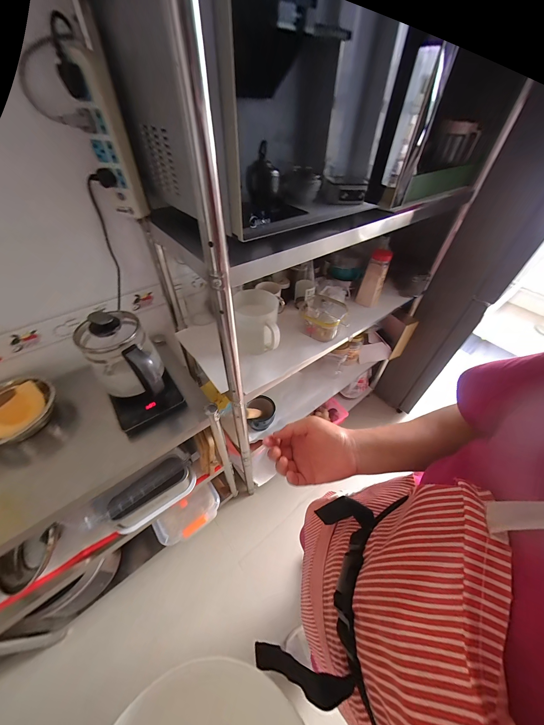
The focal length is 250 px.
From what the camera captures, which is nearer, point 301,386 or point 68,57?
point 68,57

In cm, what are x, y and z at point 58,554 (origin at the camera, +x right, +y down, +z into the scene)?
(-61.1, 55.1, 72.4)

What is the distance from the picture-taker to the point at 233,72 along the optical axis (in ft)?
0.907

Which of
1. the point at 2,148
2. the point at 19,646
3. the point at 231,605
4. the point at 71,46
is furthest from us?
the point at 231,605

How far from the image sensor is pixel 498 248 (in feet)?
3.284

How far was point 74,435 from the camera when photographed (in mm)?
738

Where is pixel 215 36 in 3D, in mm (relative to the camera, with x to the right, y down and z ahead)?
(-61, -353, 273)

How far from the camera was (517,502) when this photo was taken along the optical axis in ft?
0.531

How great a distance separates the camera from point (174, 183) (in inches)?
18.95

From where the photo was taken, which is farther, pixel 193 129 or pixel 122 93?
pixel 122 93

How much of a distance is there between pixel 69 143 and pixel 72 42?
407mm

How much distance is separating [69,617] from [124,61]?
5.273 feet

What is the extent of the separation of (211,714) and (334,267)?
113.2cm

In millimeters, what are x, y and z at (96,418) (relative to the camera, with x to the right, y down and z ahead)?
(-542, 173, 783)

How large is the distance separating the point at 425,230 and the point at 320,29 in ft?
5.532

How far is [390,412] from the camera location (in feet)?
5.910

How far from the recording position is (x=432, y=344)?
1310mm

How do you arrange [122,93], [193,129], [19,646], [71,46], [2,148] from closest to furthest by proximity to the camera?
1. [193,129]
2. [71,46]
3. [122,93]
4. [2,148]
5. [19,646]

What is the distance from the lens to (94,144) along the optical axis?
492mm

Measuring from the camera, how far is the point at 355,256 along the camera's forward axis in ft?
3.212

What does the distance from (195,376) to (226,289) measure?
66.7cm

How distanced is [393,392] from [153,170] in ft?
5.403

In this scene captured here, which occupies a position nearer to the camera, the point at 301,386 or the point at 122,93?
the point at 122,93
